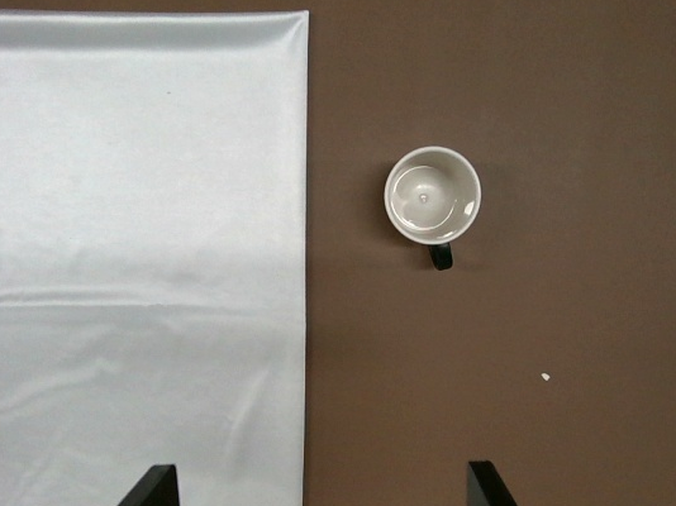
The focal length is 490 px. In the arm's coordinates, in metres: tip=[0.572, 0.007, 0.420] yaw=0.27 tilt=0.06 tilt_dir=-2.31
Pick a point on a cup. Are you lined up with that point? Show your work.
Cup: at (433, 185)
Going straight down, the gripper lands at: (361, 289)
Offset right in the image ~ 0.083 m
Offset up in the image ~ 0.120 m
Image right, in the arm's axes = (cos(yaw), sin(yaw)) = (cos(0.27), sin(0.27)) = (0.964, 0.267)
Image up, in the arm's axes = (-sin(yaw), cos(yaw)) = (-0.267, 0.964)
Move = offset right * image right + offset up * image up = 0.083 * (0.964, 0.267) + 0.120 * (-0.267, 0.964) = (0.048, 0.138) m
Goal = tip + move = (0.572, 0.007) + (0.048, 0.138) = (0.620, 0.145) m
Length of the move = sqrt(0.048**2 + 0.138**2) = 0.146 m
Lined up (within 0.02 m)? 0.146 >= 0.02, so no
